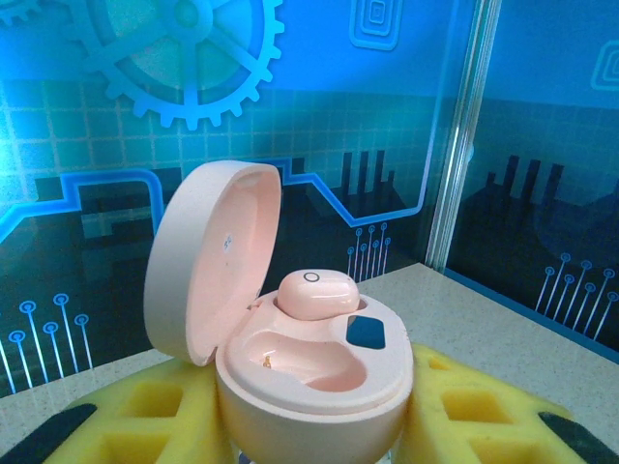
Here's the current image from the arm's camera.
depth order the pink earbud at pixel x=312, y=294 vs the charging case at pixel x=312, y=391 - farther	The pink earbud.
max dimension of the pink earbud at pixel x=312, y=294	0.020 m.
